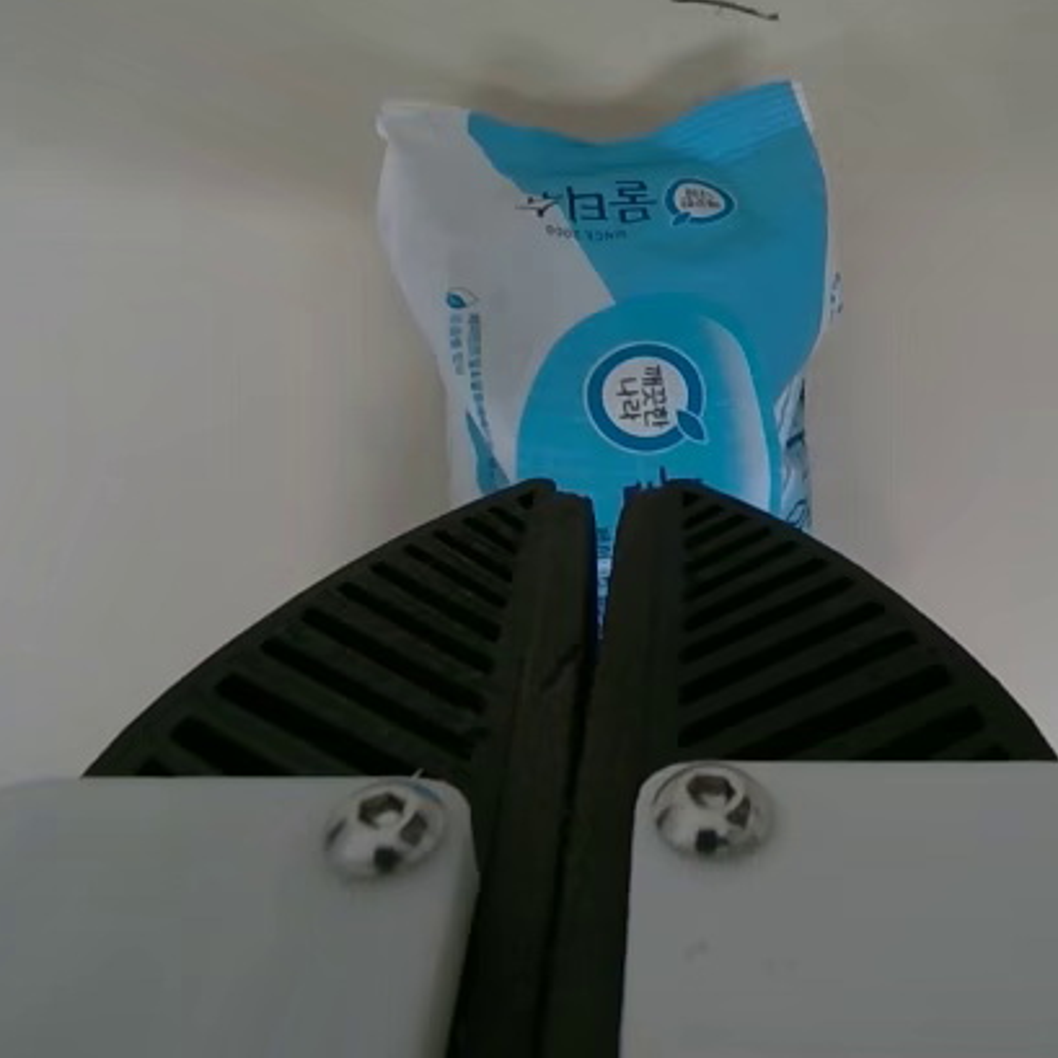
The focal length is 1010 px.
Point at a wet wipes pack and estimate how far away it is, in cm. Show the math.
Pixel: (627, 311)
Edges: (436, 357), (818, 335)
Size in pixels = sqrt((818 - 436)^2 + (357 - 335)^2) = 383 px
Physical size: about 6.6 cm
Distance from the camera = focal length * physical size / size in pixels = 1010 * 6.6 / 383 = 17.4 cm
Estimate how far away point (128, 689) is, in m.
0.22
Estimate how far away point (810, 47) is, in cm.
21.3
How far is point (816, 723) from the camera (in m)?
0.08
